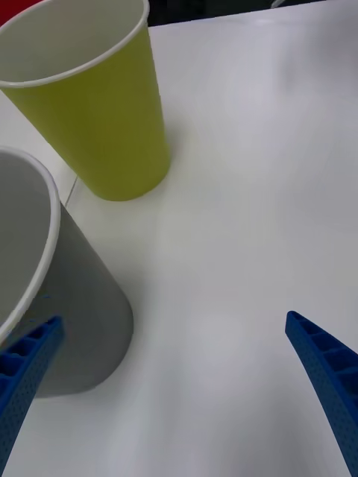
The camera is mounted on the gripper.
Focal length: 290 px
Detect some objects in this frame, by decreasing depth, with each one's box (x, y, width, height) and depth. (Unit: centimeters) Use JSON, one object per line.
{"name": "yellow-green paper cup", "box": [0, 0, 169, 200], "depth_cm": 27.9}
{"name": "gray paper cup", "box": [0, 148, 134, 249], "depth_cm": 18.0}

